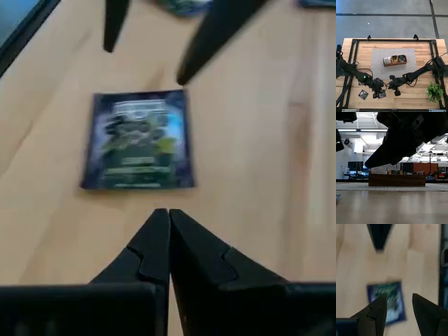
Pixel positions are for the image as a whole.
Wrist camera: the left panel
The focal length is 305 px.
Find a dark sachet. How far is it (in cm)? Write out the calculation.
Position in the image: (138, 140)
Opposite edges: (87, 143), (189, 138)
Span in the image = √((189 − 87)² + (143 − 138)²) = 102 px
Real span ≈ 6.4 cm
Depth = focal length × real span ÷ span in the image = 305 × 6.4 ÷ 102 = 19.1 cm
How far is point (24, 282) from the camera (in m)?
0.153
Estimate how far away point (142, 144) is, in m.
0.186
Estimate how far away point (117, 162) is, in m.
0.182
